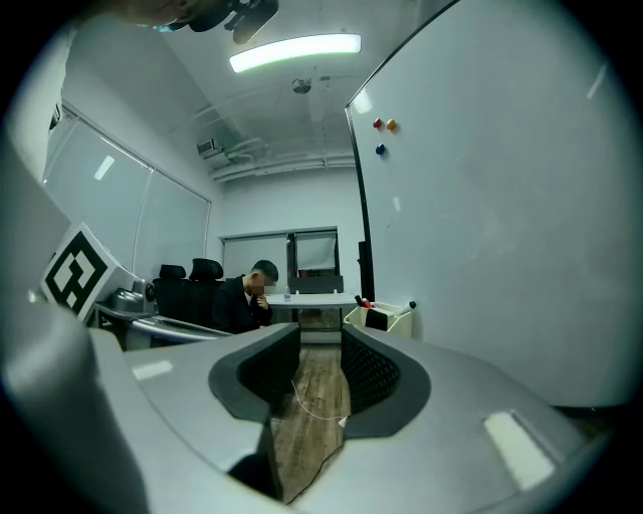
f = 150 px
Point column 192, row 208 sits one hundred ninety centimetres from the camera.
The image puts point column 331, row 325 at a depth of two hundred forty-four centimetres.
The estimated depth of point column 277, row 290 from the camera is two hundred forty-three centimetres.
Seen from the camera, point column 253, row 220 lies at a depth of two hundred forty-five centimetres.
Comparing point column 432, row 237 and point column 380, row 127, the smaller distance from the camera belongs to point column 432, row 237.
Point column 380, row 127 and point column 192, row 208 are two hundred seventy centimetres apart.
